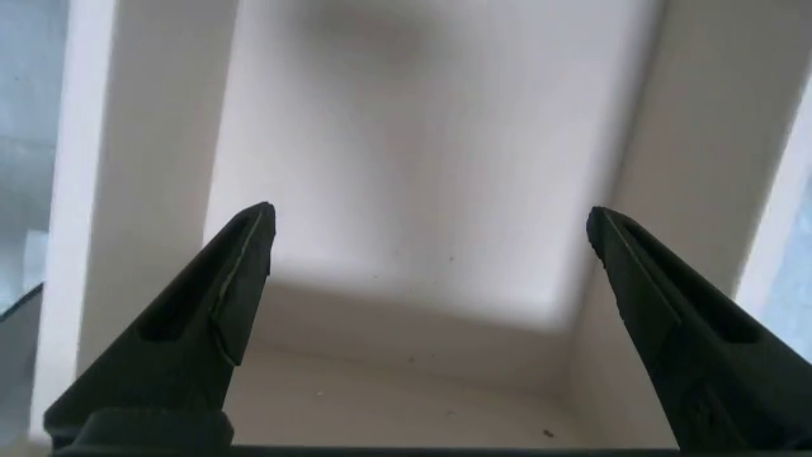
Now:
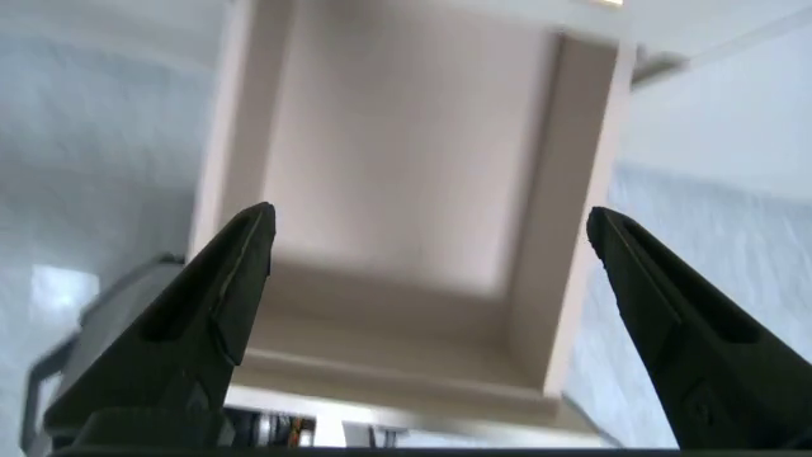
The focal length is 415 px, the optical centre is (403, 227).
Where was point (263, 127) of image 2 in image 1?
[207, 68]
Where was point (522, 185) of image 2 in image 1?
[602, 168]
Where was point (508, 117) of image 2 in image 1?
[586, 64]
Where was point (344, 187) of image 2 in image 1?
[338, 166]
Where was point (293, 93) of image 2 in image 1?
[260, 20]
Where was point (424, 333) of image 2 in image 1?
[453, 379]
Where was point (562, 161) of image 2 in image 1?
[683, 129]
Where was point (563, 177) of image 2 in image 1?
[686, 153]
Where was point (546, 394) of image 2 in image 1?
out of view
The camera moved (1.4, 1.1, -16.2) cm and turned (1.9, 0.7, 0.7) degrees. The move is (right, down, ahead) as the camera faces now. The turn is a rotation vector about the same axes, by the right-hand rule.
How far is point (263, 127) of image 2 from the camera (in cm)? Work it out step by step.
Match in image 1: (207, 68)
Lens distortion: small
Without the rotation = (207, 68) rotated by (-1.9, -0.7, -0.7) degrees = (201, 85)
Disparity in x = 201 - 263 = -62 px
Pixels from centre = 201 - 403 = -202 px
Depth = (focal length × move right - pixels from centre × move ahead) / disparity = (415 × 1.4 - (-202) × (-16.2)) / (-62) = (581 - 3272.4) / (-62) = -2691.4 / (-62) = 43.4 cm
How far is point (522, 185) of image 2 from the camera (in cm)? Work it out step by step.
Match in image 1: (602, 168)
Lens distortion: small
Without the rotation = (602, 168) rotated by (-1.9, -0.7, -0.7) degrees = (594, 180)
Disparity in x = 594 - 522 = 72 px
Pixels from centre = 594 - 403 = 191 px
Depth = (focal length × move right - pixels from centre × move ahead) / disparity = (415 × 1.4 - 191 × (-16.2)) / 72 = (581 - (-3094.2)) / 72 = 3675.2 / 72 = 51.0 cm
